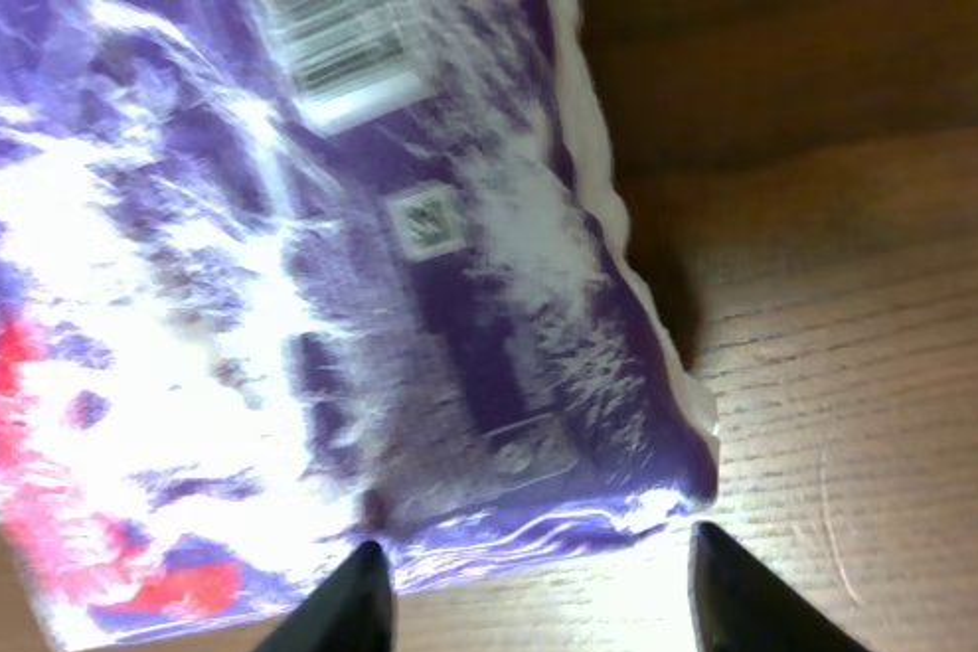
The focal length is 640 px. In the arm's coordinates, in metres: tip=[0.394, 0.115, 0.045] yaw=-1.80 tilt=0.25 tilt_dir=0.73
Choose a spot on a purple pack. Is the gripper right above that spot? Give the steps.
Purple pack: at (281, 336)
Where the gripper would land: (525, 579)
Error right in the picture ≈ -0.031 m
Error up in the picture ≈ 0.038 m
Picture right, in the arm's axes = (cos(yaw), sin(yaw)) = (cos(-1.80), sin(-1.80)) = (-0.227, -0.974)
Picture up, in the arm's axes = (-sin(yaw), cos(yaw)) = (0.974, -0.227)
Move = error right × picture right + error up × picture up = -0.031 × (-0.227, -0.974) + 0.038 × (0.974, -0.227) = (0.044, 0.022) m
Goal = tip + move = (0.394, 0.115) + (0.044, 0.022) = (0.438, 0.137) m
Length of the move = √(0.044² + 0.022²) = 0.049 m
Lined up (within 0.02 m)? 0.049 ≥ 0.02, so no
